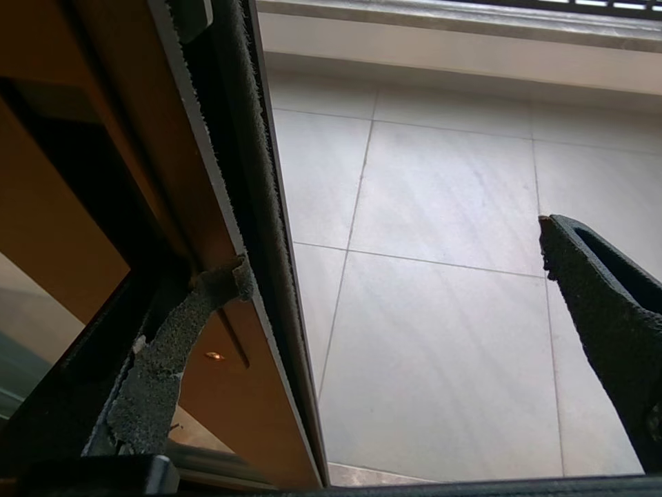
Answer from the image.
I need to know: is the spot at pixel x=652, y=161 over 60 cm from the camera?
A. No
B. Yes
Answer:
B
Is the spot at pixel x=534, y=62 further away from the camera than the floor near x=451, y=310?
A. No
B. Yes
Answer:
B
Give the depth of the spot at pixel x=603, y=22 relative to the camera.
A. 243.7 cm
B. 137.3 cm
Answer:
B
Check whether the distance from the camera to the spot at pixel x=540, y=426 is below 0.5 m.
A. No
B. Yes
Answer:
A
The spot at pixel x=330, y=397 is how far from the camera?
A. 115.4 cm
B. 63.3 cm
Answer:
A
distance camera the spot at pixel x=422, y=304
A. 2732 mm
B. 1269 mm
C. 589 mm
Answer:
B
